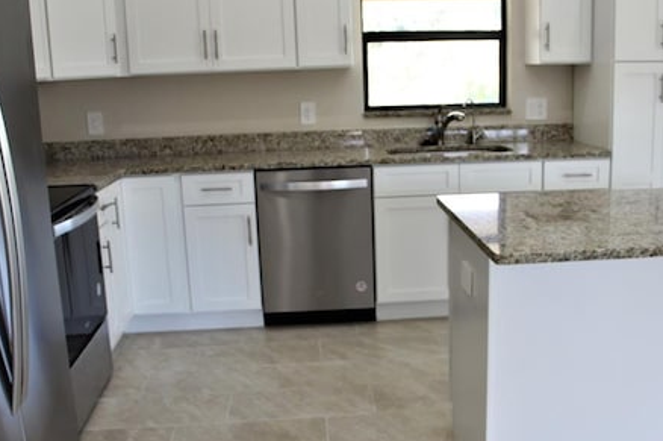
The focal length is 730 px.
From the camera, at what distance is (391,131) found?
4365 millimetres

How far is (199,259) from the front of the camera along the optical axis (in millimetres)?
3841

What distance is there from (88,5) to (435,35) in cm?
192

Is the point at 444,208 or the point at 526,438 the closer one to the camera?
the point at 526,438

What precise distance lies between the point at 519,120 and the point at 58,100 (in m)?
2.70

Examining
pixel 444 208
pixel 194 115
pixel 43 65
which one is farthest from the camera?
pixel 194 115

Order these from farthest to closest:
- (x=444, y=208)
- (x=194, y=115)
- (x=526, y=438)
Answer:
(x=194, y=115) → (x=444, y=208) → (x=526, y=438)

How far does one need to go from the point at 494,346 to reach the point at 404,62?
8.87 ft

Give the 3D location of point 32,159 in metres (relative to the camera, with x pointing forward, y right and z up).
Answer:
(1.92, -0.76, 0.15)

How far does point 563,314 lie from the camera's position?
6.63 feet

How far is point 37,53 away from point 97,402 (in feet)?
5.58

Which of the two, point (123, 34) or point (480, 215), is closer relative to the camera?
point (480, 215)

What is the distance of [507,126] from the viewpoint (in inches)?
172

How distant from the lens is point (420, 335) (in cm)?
370

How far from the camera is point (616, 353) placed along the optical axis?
2.06m

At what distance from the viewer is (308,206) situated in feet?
12.4

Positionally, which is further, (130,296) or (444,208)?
(130,296)

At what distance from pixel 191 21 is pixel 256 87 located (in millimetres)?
553

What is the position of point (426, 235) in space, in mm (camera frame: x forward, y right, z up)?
(3867, 506, -81)

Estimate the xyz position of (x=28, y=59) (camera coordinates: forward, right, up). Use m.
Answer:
(1.95, -0.78, 0.41)

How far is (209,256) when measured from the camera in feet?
12.6

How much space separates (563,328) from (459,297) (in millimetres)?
431

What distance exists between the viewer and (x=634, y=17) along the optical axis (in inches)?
149
